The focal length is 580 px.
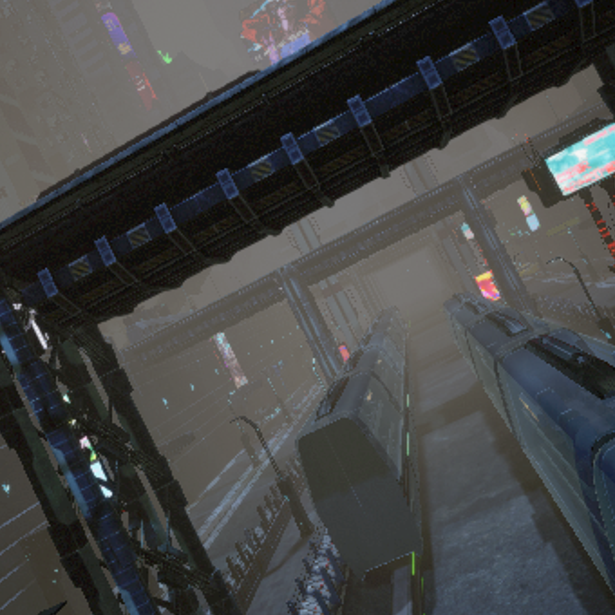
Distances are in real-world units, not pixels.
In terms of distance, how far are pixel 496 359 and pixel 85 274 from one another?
543 inches

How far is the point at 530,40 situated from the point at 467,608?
47.6ft

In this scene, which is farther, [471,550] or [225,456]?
[225,456]

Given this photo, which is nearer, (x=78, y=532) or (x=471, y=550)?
(x=78, y=532)

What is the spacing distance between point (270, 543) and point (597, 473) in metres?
18.7

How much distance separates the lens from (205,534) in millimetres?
32066

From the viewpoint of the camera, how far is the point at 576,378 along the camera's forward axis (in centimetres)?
1047

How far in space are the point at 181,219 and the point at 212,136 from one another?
1843mm

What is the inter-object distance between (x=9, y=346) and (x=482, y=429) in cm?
2442

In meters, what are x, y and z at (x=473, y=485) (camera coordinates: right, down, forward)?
(6.81, 7.30, 23.91)

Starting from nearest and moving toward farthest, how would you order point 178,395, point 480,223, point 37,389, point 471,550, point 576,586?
point 37,389
point 576,586
point 471,550
point 480,223
point 178,395

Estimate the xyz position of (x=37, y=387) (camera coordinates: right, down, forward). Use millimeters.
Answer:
(-5264, 1550, 11425)

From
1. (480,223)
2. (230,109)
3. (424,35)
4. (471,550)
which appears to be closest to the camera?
(424,35)

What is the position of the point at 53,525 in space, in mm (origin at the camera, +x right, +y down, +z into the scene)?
(-4980, 4256, 11578)

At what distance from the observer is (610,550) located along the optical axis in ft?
37.5

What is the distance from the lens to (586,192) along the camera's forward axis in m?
19.9

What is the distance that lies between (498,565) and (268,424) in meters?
44.5

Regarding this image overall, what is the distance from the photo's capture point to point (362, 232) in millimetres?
39580

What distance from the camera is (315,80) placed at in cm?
991

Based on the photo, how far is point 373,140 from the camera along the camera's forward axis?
401 inches

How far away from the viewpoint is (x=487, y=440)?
28.1 m

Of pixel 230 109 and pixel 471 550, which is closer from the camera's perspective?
pixel 230 109

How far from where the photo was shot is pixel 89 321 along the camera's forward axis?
475 inches
